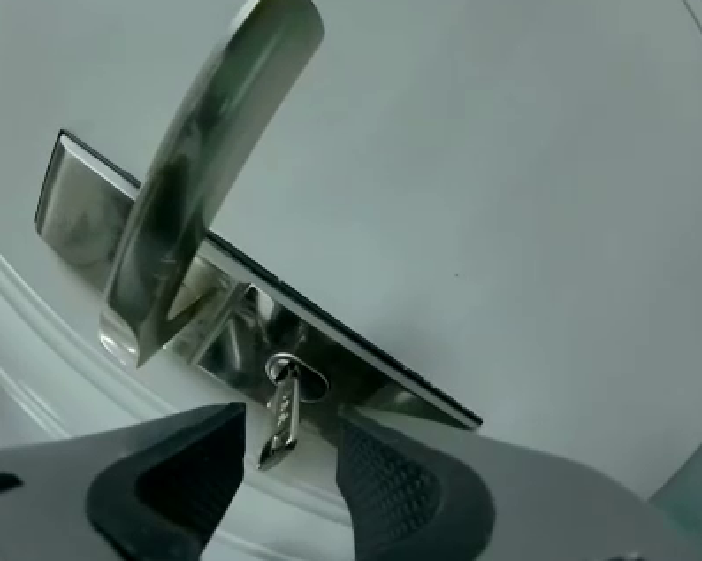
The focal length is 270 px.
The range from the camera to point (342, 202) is 4.8 inches.
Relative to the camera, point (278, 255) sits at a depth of 4.9 inches.
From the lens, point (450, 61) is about 4.2 inches away.
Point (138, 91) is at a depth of 3.6 inches.
